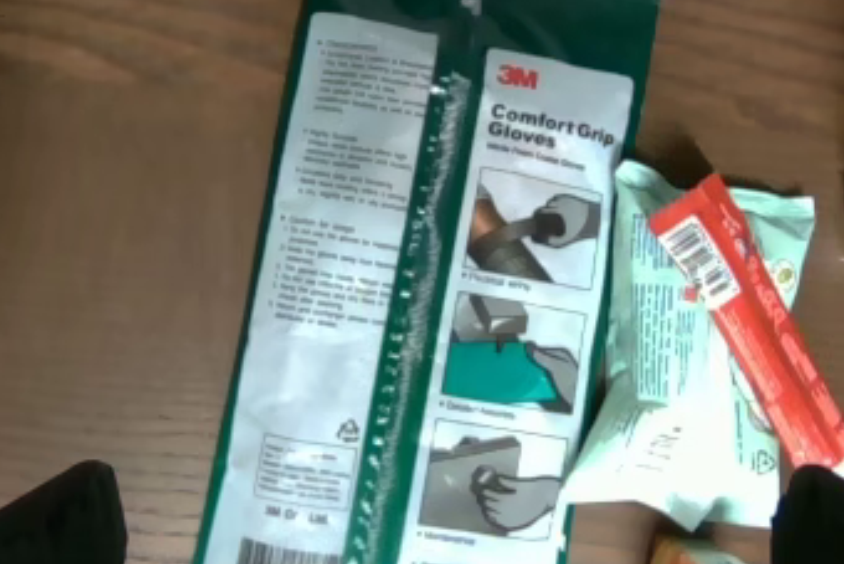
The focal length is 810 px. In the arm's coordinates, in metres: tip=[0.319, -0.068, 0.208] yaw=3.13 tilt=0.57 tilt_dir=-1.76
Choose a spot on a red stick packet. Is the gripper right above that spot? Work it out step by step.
Red stick packet: pixel (698, 227)
Going straight down, the gripper lands at: (376, 374)
Offset right in the image ~ 0.111 m
Offset up in the image ~ 0.054 m
Image right, in the arm's axes = (cos(yaw), sin(yaw)) = (cos(3.13), sin(3.13)) = (-1.000, 0.012)
Image up, in the arm's axes = (-sin(yaw), cos(yaw)) = (-0.012, -1.000)
Move = offset right * image right + offset up * image up = 0.111 * (-1.000, 0.012) + 0.054 * (-0.012, -1.000) = (-0.112, -0.053) m
New position = tip + move = (0.319, -0.068) + (-0.112, -0.053) = (0.207, -0.121) m
Length of the move = sqrt((-0.112)**2 + (-0.053)**2) = 0.124 m
Lined up (within 0.02 m)? 0.124 >= 0.02, so no
